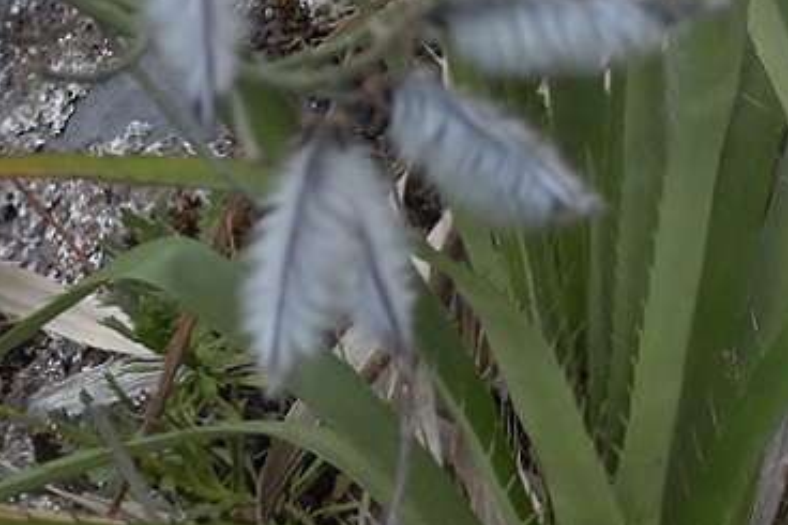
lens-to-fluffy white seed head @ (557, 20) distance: 29.8 centimetres.
